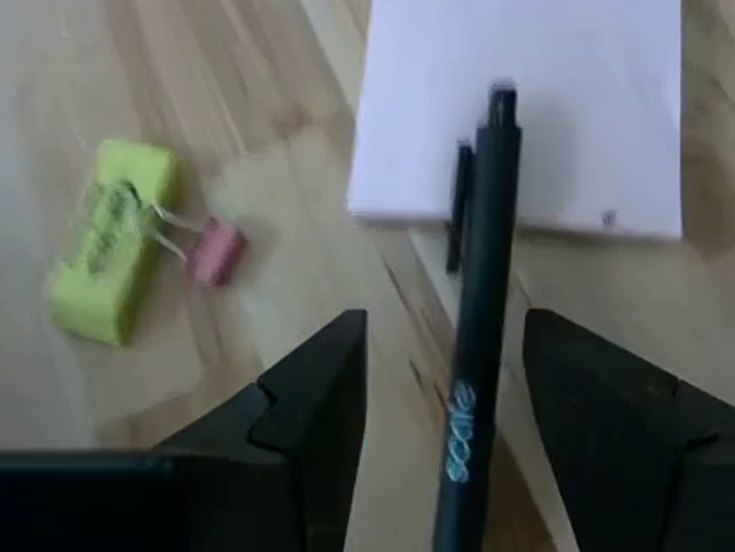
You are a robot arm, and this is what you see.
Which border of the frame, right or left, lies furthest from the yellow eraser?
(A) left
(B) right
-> B
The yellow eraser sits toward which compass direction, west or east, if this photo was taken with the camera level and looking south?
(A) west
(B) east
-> B
